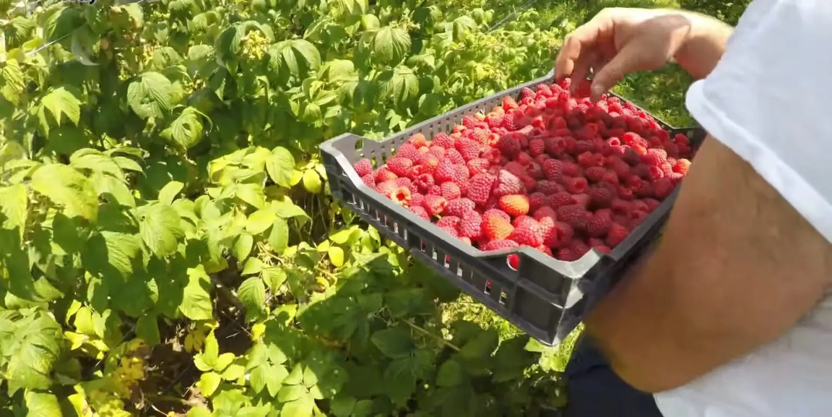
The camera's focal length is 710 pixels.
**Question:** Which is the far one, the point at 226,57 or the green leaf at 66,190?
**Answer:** point at 226,57

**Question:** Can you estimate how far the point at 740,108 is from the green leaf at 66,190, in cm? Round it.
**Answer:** 64

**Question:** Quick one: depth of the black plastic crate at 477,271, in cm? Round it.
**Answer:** 73

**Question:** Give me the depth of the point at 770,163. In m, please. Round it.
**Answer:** 0.45

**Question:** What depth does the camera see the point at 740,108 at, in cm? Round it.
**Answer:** 46

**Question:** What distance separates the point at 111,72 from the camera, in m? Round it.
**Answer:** 1.09

